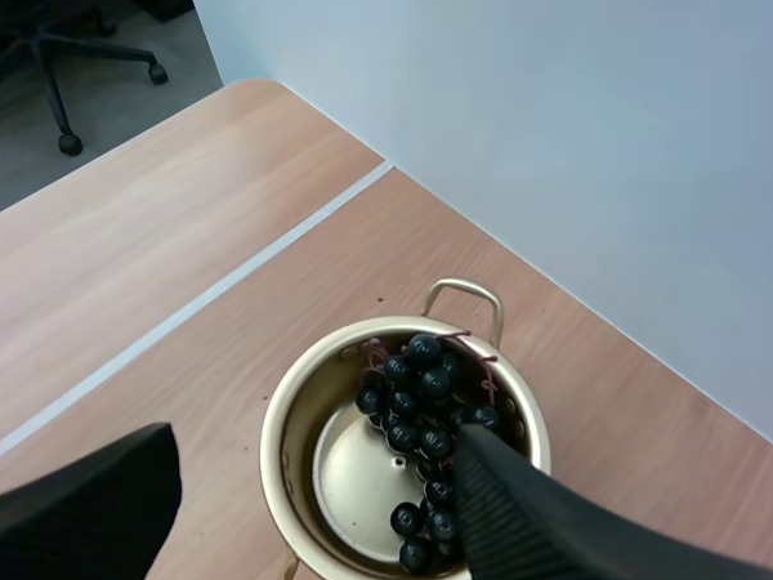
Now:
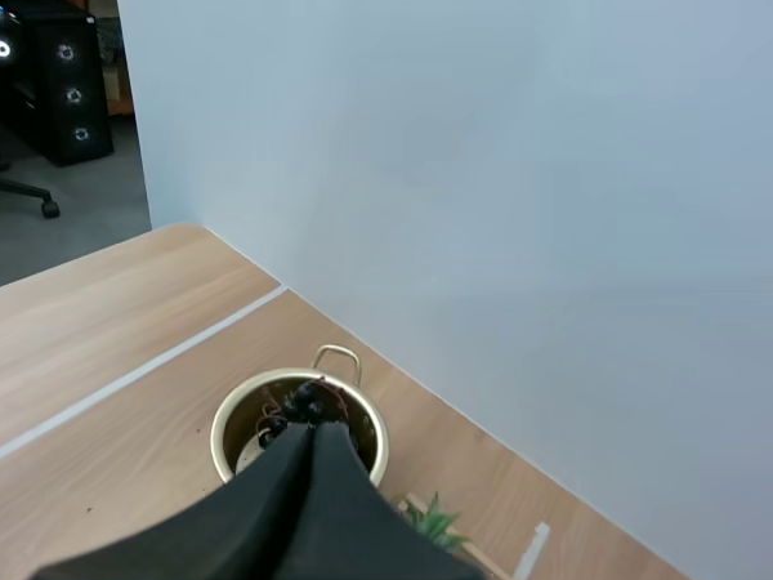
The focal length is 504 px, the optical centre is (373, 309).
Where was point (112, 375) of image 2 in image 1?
[159, 313]
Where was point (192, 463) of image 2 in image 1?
[258, 446]
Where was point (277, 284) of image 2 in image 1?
[379, 159]
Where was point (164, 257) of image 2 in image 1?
[227, 131]
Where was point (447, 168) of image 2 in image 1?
out of view
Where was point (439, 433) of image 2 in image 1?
[632, 401]
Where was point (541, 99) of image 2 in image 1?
out of view
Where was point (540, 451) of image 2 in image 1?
out of view
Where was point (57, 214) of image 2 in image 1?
[165, 79]
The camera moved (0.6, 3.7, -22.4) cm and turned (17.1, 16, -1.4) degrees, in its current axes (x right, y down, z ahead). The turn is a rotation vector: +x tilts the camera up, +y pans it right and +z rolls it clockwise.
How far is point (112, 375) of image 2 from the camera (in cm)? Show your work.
Same point in image 1: (159, 313)
Lens distortion: small
With the camera's turn undone = (159, 313) rotated by (-17.1, -16, 1.4) degrees = (-57, 477)
Shift in x = -57 - 112 = -169 px
Pixels from centre = -57 - 373 = -430 px
Depth = (focal length * move right - pixels from centre * move ahead) / shift = (504 * 0.6 - (-430) * (-22.4)) / (-169) = (302.4 - 9632) / (-169) = -9329.6 / (-169) = 55.2 cm
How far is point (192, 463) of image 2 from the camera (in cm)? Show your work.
Same point in image 1: (258, 446)
Lens distortion: small
With the camera's turn undone = (258, 446) rotated by (-17.1, -16, 1.4) degrees = (55, 654)
Shift in y = 654 - 463 = 191 px
Pixels from centre = 654 - 309 = 345 px
Depth = (focal length * move down - pixels from centre * move ahead) / shift = (504 * 3.7 - 345 * (-22.4)) / 191 = (1864.8 - (-7728)) / 191 = 9592.8 / 191 = 50.2 cm
